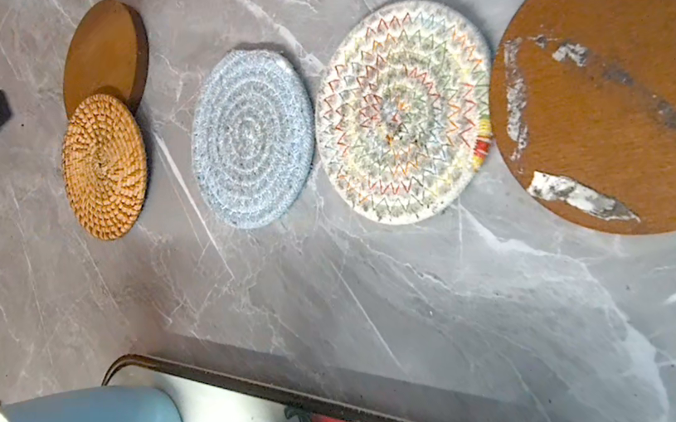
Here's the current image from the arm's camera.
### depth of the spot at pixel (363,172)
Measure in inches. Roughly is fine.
11

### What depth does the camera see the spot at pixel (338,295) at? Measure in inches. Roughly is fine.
12

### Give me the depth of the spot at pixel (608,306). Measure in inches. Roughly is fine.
9

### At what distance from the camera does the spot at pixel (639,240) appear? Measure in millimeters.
222

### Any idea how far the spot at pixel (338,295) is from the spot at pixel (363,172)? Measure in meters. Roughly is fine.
0.07

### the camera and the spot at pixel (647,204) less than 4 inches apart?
no

